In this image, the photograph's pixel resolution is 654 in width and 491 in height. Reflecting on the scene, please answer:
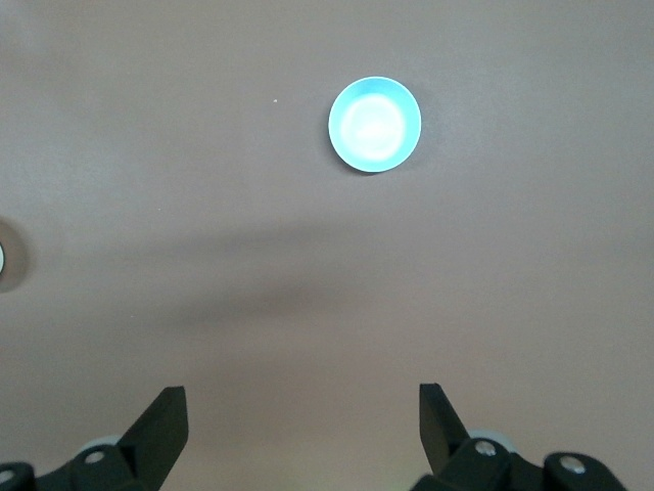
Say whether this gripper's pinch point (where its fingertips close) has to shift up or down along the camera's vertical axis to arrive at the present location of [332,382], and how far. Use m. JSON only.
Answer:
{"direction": "down", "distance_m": 0.150}

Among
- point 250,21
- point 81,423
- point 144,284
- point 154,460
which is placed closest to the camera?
point 154,460

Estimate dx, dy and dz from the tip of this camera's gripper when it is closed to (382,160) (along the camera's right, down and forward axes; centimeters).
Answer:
(8.5, -18.2, 39.2)

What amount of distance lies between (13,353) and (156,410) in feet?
2.25

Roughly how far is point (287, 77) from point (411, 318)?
39.1 cm

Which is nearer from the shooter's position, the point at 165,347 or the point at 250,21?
the point at 250,21

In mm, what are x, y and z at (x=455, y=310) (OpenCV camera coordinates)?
(188, 95, 591)

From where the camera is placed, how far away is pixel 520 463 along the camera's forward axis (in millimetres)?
105

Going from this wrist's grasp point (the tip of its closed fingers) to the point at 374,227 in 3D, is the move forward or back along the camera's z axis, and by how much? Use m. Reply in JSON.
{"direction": "forward", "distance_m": 0.412}

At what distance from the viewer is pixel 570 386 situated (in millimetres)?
603

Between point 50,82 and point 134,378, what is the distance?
0.46 meters

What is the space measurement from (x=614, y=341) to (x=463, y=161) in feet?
1.17

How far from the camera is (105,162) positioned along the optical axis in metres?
0.57

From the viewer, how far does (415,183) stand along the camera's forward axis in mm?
564

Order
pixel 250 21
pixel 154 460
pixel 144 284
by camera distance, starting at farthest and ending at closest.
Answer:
pixel 144 284, pixel 250 21, pixel 154 460

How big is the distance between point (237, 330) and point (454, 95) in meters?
0.47

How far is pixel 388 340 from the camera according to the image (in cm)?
60.2

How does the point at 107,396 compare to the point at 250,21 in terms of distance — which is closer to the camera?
the point at 250,21

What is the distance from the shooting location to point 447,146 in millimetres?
554

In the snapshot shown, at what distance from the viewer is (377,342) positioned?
23.75 inches

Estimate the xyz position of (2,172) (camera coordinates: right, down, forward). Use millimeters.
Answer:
(-487, -111, 583)

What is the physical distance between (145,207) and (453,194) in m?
0.45

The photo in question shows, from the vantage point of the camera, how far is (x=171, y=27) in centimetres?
54.1

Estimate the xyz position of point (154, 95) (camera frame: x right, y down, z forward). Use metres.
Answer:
(-0.248, -0.215, 0.558)

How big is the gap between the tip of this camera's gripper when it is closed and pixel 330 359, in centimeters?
46.1

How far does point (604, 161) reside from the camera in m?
0.55

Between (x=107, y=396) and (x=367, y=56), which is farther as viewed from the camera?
(x=107, y=396)
